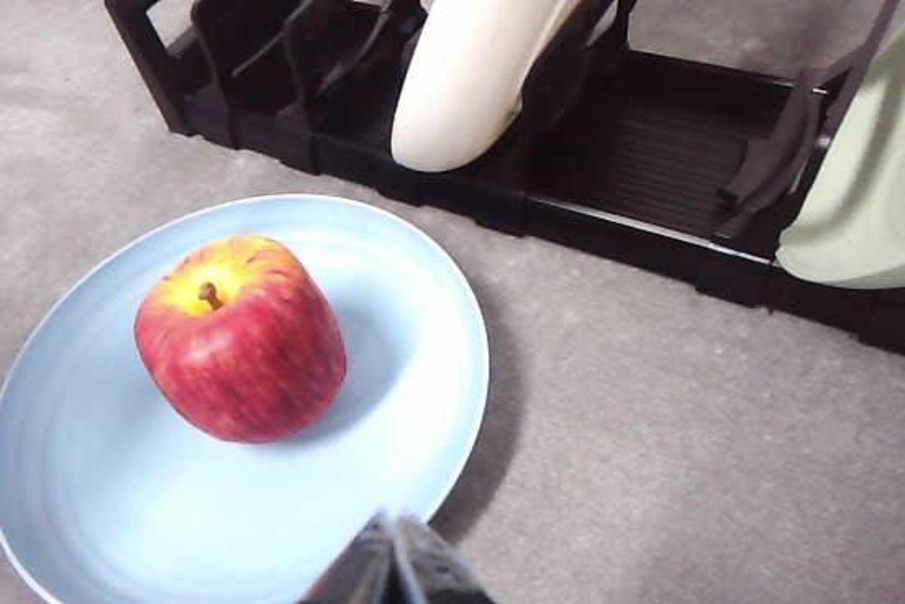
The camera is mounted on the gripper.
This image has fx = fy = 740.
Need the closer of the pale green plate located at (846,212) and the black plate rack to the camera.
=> the pale green plate
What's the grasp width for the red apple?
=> 6.4 centimetres
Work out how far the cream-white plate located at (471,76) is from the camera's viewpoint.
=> 23.2 centimetres
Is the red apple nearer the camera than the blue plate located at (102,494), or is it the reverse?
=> the red apple
